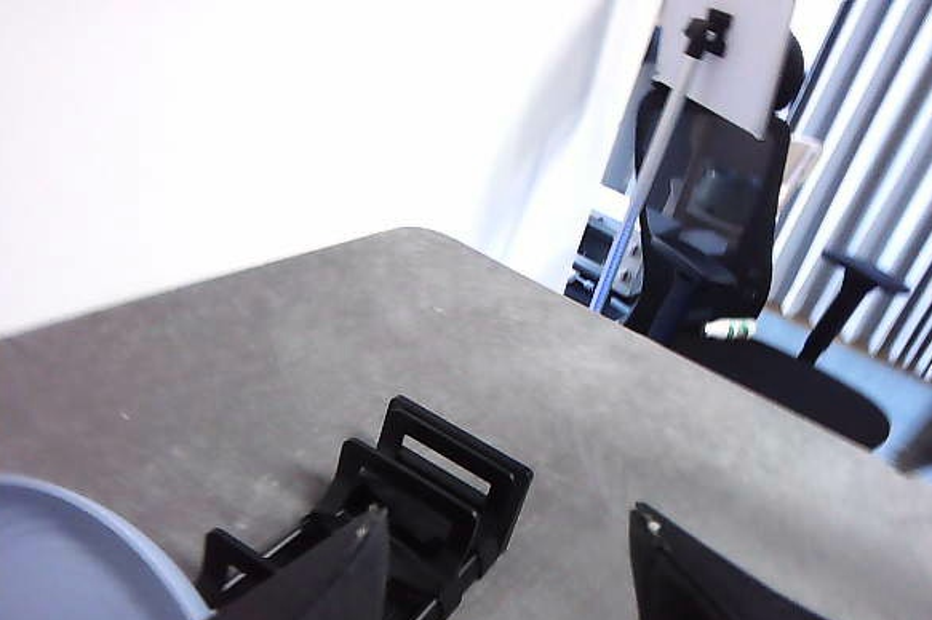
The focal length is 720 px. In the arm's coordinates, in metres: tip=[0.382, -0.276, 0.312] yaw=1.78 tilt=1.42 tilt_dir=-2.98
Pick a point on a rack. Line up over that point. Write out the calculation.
Rack: pixel (443, 489)
Going straight down, the gripper lands: below the image
Error right in the image ≈ 0.011 m
Error up in the image ≈ 0.305 m
Image right, in the arm's axes = (cos(yaw), sin(yaw)) = (cos(1.78), sin(1.78)) = (-0.208, 0.978)
Image up, in the arm's axes = (-sin(yaw), cos(yaw)) = (-0.978, -0.208)
Move = error right × image right + error up × image up = 0.011 × (-0.208, 0.978) + 0.305 × (-0.978, -0.208) = (-0.301, -0.053) m
Goal = tip + move = (0.382, -0.276) + (-0.301, -0.053) = (0.081, -0.329) m
Length of the move = √((-0.301)² + (-0.053)²) = 0.306 m
Lined up already (within 0.02 m)? 0.306 ≥ 0.02, so no
